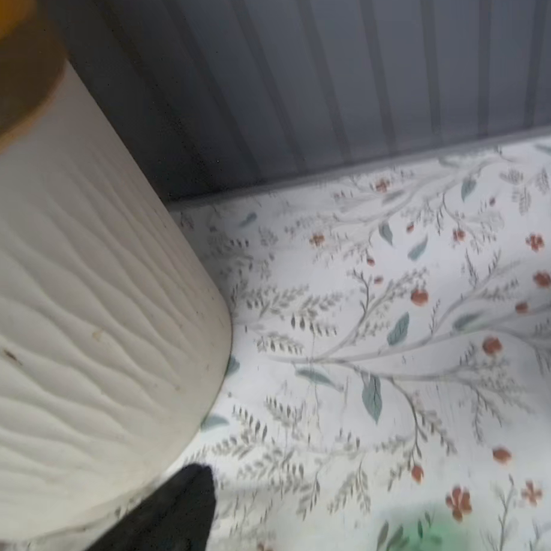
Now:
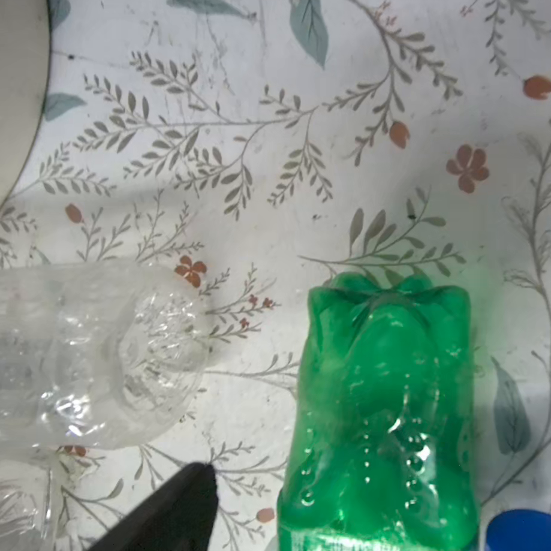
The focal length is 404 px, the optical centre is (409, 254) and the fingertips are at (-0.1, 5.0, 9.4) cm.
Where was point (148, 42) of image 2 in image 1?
[278, 393]
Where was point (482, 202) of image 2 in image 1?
[467, 529]
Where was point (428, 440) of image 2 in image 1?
out of view
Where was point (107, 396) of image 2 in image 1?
out of view
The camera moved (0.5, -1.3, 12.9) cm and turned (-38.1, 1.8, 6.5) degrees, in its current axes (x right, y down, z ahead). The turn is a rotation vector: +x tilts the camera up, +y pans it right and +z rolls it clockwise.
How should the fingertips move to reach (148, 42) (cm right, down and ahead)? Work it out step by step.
Same point in image 1: (278, 393)
Lens distortion: small
Without the rotation = (278, 393) rotated by (38.1, -1.8, -6.5) degrees = (266, 130)
Parallax in x = 266 - 148 = 118 px
Pixels from centre = 266 - 409 = -143 px
Depth = (focal length × move right - pixels from centre × move ahead) / parallax = (404 × 0.5 - (-143) × 12.9) / 118 = (202 - (-1844.7)) / 118 = 2046.7 / 118 = 17.3 cm
Right of the camera ≈ -11.2 cm
Down from the camera ≈ -8.5 cm
From the fingertips = (right, down, depth) - fingertips = (-11.2, -8.5, 17.3) - (-0.1, 5.0, 9.4) = (-11.1, -13.5, 7.9) cm
Between the fingers? no
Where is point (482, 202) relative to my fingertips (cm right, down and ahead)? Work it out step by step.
Same point in image 1: (467, 529)
Lens distortion: small
Without the rotation = (467, 529) rotated by (38.1, -1.8, -6.5) degrees = (457, 221)
Parallax in x = 457 - 482 = -25 px
Pixels from centre = 457 - 409 = 48 px
Depth = (focal length × move right - pixels from centre × move ahead) / parallax = (404 × 0.5 - 48 × 12.9) / (-25) = (202 - 619.2) / (-25) = -417.2 / (-25) = 16.7 cm
Right of the camera ≈ 3.0 cm
Down from the camera ≈ -2.0 cm
From the fingertips = (right, down, depth) - fingertips = (3.0, -2.0, 16.7) - (-0.1, 5.0, 9.4) = (3.1, -7.0, 7.3) cm
Between the fingers? no
